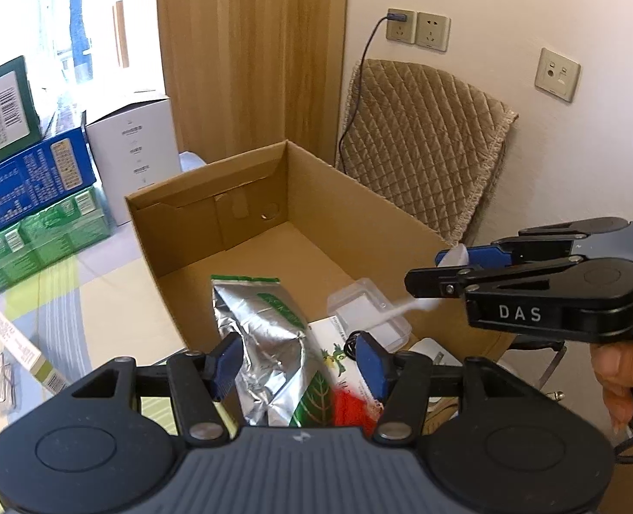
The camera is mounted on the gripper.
How far from pixel (529, 210) is pixel (240, 511)? Report lengths in inches. A rough figure will do. Digits only. Answer: 29
Which is closer to where the photo was taken from, pixel (424, 129) or pixel (197, 487)? Answer: pixel (197, 487)
Tell me: pixel (349, 157) or pixel (240, 511), which is nearer the camera? Answer: pixel (240, 511)
Of pixel (529, 210) and pixel (349, 85), which sits deeper in the scene? Answer: pixel (349, 85)
Distance of pixel (186, 325) from the lens? Report lengths in inches. A rough figure will do. Digits only. Answer: 13
